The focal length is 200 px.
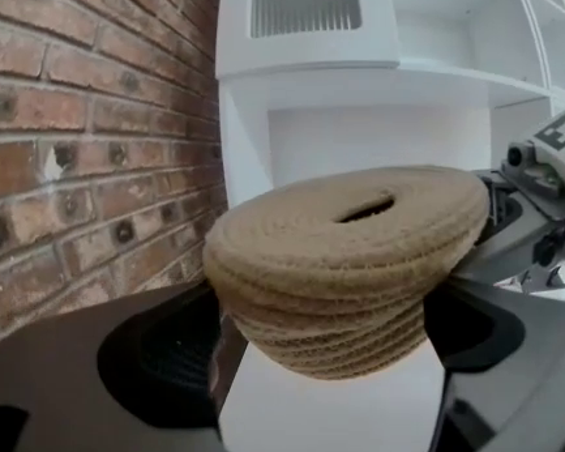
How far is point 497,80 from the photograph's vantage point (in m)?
0.157

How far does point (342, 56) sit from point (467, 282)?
315 millimetres

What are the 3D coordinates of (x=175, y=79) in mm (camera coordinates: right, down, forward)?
(-238, -286, 327)

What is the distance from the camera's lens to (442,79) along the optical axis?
0.212 m

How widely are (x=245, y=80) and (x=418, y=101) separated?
432mm

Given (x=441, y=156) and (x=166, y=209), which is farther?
(x=441, y=156)

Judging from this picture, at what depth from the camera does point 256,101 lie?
40.1 cm

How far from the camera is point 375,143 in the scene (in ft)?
1.736

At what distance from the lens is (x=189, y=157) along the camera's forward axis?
421 mm

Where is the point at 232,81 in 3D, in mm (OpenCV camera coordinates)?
(-95, -235, 280)

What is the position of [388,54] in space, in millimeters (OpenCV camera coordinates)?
(147, -254, 194)

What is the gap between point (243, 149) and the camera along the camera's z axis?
0.364 m

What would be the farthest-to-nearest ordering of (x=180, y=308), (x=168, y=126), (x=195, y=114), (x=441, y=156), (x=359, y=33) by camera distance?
(x=441, y=156)
(x=195, y=114)
(x=168, y=126)
(x=359, y=33)
(x=180, y=308)

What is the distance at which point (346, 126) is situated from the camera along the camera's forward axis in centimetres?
53.0

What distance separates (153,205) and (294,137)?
1.422ft

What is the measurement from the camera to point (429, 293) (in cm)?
7.5

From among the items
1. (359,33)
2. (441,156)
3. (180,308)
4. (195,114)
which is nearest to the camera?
(180,308)

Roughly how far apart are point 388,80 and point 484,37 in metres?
0.452

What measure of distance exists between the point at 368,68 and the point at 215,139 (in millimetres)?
431

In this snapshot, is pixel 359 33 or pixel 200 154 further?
pixel 200 154

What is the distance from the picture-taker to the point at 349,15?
7.33 inches

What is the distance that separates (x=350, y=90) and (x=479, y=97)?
0.333 m

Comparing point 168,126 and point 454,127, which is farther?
point 454,127
